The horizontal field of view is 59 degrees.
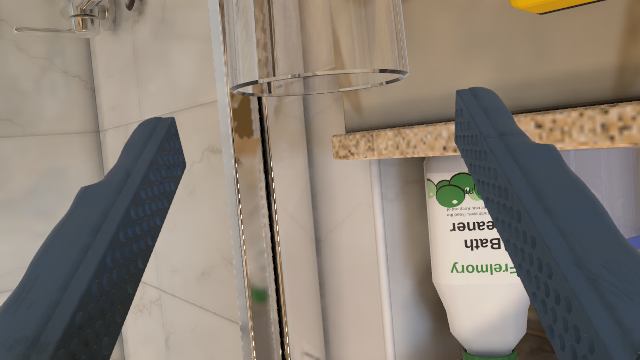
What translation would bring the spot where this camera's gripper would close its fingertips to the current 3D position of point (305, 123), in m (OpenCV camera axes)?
(-0.014, -0.043, 0.418)

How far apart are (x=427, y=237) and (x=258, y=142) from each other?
189 mm

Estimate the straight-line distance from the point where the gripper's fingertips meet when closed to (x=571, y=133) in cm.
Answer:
19.3

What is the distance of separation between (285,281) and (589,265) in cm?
49.1

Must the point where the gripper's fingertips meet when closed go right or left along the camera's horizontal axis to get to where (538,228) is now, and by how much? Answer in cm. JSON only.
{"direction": "right", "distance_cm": 4.1}

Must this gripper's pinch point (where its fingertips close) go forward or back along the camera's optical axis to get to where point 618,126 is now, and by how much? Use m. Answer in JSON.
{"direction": "forward", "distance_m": 0.116}

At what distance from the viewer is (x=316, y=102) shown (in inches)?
22.28

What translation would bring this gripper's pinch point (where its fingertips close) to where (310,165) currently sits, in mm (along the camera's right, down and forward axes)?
(-9, 0, 419)

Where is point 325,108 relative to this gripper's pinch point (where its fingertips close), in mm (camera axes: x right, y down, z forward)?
(6, -55, 387)

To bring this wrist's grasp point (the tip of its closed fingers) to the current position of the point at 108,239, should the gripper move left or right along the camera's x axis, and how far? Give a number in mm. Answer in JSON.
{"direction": "left", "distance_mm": 41}

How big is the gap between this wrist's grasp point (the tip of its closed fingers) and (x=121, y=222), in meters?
0.068

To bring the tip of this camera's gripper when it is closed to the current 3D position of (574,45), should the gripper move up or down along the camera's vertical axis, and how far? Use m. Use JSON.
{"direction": "up", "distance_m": 0.060}

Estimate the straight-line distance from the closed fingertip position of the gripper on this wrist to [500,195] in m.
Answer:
0.063

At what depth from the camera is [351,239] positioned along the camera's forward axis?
544mm

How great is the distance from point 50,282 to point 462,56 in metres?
0.327

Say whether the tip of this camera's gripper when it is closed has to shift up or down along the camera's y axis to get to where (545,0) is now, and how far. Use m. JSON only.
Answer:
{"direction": "up", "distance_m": 0.056}

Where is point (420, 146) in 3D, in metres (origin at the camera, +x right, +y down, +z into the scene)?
(0.070, -0.023, 0.394)

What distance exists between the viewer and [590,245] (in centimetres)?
9.6

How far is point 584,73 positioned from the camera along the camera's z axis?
1.022 ft

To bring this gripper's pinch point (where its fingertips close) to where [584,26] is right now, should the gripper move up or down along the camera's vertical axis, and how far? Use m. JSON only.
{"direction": "up", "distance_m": 0.069}
